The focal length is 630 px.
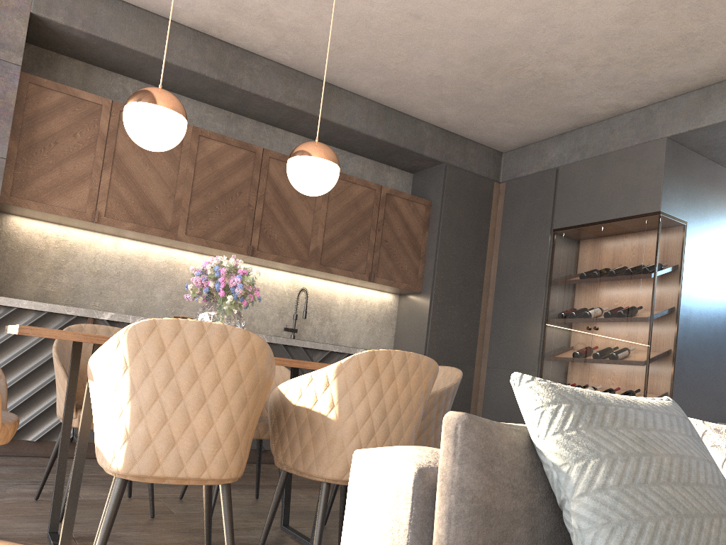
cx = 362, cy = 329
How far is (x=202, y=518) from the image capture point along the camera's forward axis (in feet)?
9.49

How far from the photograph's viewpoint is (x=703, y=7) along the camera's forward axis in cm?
359

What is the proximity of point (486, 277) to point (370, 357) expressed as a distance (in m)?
4.20

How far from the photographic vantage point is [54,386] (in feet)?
12.9

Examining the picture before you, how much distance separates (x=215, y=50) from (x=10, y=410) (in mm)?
2845

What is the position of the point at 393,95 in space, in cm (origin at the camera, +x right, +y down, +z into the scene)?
(25, -193, 516)

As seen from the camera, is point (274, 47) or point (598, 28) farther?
point (274, 47)

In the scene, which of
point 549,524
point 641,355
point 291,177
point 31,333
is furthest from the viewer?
point 641,355

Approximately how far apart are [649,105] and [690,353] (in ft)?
6.34

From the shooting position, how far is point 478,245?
591cm

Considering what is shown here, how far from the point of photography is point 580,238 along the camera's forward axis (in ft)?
17.1

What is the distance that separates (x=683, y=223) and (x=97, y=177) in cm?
428

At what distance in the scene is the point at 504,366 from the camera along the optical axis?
568 centimetres

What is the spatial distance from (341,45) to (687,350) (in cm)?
344

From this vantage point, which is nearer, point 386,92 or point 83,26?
point 83,26

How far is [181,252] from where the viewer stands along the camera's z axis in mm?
4924

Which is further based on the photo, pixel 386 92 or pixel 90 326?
pixel 386 92

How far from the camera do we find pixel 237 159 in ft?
15.8

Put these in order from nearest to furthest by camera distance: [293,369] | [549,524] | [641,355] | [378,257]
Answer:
[549,524] < [293,369] < [641,355] < [378,257]

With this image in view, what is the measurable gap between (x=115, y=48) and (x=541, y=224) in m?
3.64

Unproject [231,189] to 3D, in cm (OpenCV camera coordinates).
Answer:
(-100, -107, 478)

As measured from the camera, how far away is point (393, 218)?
559 centimetres

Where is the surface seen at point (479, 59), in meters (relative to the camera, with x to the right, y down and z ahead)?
(0.83, -1.92, 4.44)
